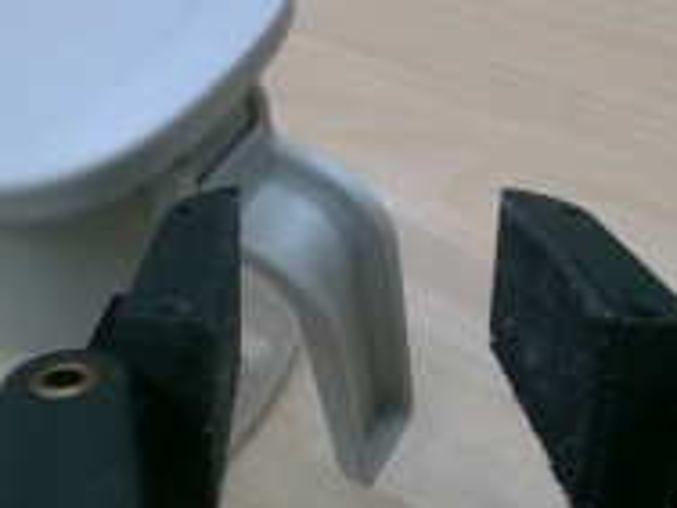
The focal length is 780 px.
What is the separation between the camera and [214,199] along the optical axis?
9.6 cm

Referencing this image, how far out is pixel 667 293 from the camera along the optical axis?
0.262ft

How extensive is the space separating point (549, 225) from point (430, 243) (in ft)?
0.454

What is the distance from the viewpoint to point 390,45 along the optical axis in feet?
0.959

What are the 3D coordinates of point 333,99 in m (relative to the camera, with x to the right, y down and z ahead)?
(-0.002, -0.055, 0.275)

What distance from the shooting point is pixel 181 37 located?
4.47 inches

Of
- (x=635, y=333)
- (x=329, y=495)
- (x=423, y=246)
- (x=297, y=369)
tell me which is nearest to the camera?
(x=635, y=333)

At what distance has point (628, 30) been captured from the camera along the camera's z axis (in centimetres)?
29.2

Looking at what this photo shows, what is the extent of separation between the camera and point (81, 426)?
2.51 inches

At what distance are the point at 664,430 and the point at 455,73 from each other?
0.219 meters

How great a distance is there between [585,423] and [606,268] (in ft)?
0.053

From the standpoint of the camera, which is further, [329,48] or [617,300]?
[329,48]

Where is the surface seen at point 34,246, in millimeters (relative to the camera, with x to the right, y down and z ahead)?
(-41, -1, 103)

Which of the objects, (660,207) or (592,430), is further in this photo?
(660,207)

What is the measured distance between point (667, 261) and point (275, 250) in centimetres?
14.3

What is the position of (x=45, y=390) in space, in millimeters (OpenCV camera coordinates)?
(-26, 12, 69)

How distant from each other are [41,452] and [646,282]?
6.0cm

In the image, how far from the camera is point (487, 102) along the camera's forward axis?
270 millimetres

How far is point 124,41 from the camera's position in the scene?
114 millimetres

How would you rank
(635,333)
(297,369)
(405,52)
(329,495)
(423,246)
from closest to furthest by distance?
(635,333) → (329,495) → (297,369) → (423,246) → (405,52)

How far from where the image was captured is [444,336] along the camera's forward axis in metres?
0.213

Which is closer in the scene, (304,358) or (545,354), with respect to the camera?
(545,354)
